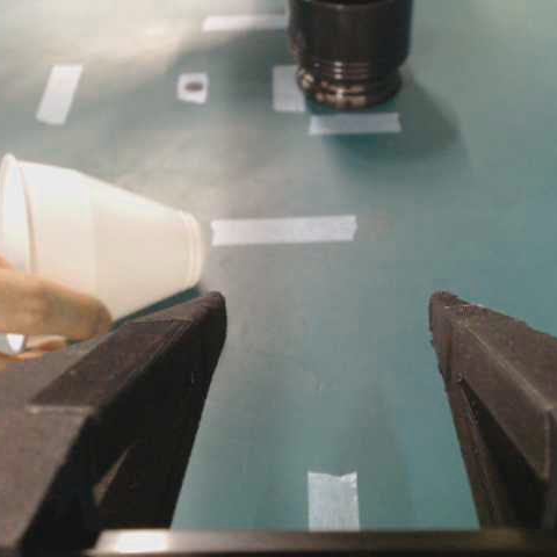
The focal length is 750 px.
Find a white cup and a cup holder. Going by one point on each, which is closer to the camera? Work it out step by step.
White cup: at (96, 244), depth ≈ 28.0 cm
Cup holder: at (348, 46), depth ≈ 40.6 cm
Compare the depths: 28.0 < 40.6
Closer to the camera: white cup
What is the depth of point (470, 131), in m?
0.43
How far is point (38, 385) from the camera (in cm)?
9.8
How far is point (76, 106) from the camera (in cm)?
44.3
